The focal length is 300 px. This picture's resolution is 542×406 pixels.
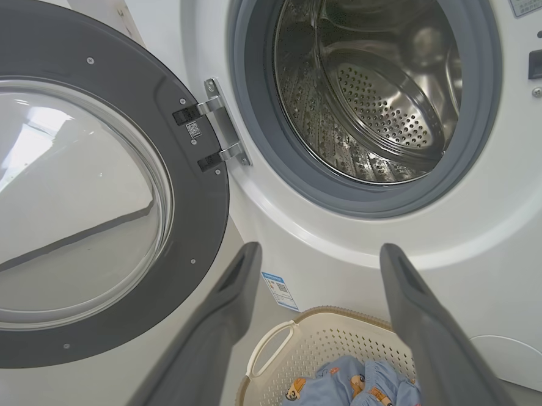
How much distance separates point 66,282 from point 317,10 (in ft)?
2.26

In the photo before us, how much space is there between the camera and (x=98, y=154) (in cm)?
41.4

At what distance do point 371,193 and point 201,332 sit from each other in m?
0.40

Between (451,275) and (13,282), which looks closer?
(451,275)

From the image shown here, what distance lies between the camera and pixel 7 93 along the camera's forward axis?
0.37 metres

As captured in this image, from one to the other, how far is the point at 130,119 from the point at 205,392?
425mm

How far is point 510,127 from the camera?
0.835 feet

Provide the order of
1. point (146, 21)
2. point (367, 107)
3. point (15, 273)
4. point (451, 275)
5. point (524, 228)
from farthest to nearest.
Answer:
point (367, 107), point (146, 21), point (15, 273), point (451, 275), point (524, 228)

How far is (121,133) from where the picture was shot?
1.376 feet

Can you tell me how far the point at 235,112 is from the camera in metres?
0.48

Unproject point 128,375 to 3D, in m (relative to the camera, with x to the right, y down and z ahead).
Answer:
(-0.359, 0.435, 0.763)

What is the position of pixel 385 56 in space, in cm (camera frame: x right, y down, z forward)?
(24.1, -31.0, 63.0)

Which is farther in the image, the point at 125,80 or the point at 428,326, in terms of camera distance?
the point at 125,80

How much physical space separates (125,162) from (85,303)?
0.693 feet

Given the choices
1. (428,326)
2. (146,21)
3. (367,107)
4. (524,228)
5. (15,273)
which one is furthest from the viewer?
(367,107)

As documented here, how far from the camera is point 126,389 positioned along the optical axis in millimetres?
732

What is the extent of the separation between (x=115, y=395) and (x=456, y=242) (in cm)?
82.5

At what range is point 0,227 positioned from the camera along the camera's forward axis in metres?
0.39

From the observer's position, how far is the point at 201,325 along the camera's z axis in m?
0.07

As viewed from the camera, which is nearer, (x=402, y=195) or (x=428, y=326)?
(x=428, y=326)

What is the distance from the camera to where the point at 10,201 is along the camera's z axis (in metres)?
0.39

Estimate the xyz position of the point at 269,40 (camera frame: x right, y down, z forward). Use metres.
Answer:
(-0.001, -0.230, 0.446)

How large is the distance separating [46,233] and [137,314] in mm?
169
